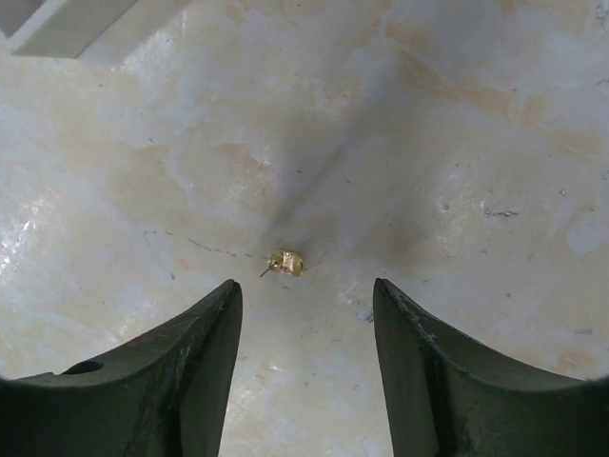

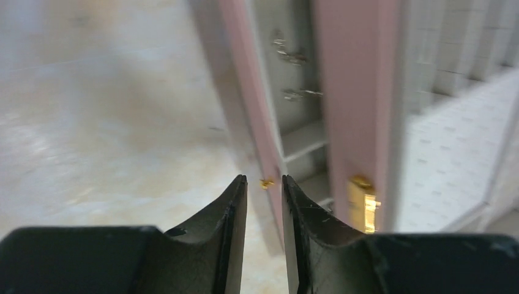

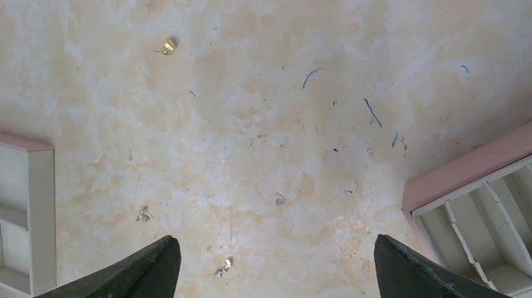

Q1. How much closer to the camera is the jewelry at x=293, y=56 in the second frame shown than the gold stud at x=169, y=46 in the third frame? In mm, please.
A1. 156 mm

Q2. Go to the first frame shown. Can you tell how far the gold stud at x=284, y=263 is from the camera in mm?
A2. ~163 mm

